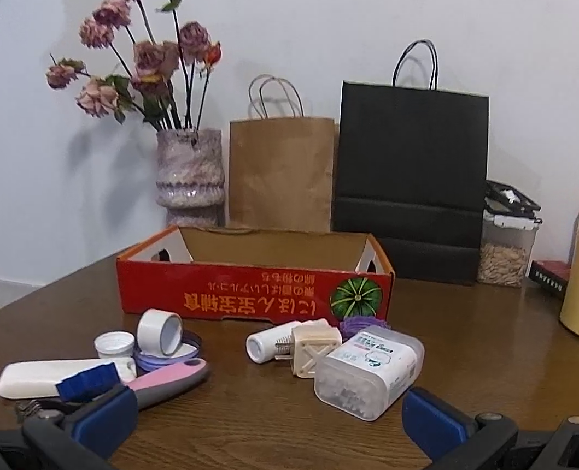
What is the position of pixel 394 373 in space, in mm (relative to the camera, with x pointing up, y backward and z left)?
(-107, -299, -84)

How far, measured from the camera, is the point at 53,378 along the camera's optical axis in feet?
0.967

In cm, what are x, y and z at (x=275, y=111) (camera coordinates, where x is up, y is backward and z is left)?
(25.1, -79.9, 2.6)

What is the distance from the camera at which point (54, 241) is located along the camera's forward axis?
0.975 m

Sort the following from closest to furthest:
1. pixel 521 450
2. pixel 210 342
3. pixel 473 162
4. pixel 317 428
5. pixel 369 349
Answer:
1. pixel 521 450
2. pixel 317 428
3. pixel 369 349
4. pixel 210 342
5. pixel 473 162

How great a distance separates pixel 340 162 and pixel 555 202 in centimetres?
46.5

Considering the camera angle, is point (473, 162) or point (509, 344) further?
point (473, 162)

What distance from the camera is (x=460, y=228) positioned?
650 millimetres

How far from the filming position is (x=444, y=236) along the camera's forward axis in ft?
2.159

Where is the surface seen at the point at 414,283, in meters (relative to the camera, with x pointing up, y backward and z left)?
(-0.077, -0.659, -0.211)

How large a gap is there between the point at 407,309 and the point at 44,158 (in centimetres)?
96.0

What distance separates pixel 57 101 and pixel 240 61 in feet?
1.653

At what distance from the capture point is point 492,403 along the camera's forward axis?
1.040 feet

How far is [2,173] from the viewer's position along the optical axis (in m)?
0.976

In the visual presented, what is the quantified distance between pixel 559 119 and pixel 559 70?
0.107m

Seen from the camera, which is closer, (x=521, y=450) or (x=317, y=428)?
(x=521, y=450)

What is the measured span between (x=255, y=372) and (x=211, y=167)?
0.477 m

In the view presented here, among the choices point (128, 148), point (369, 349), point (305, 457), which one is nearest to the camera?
point (305, 457)

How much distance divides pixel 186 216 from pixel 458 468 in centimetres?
73.3

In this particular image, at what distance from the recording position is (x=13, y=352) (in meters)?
0.360

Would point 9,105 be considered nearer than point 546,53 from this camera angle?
No

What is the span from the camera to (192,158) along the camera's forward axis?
0.722 metres

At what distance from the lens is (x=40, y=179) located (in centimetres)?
94.9
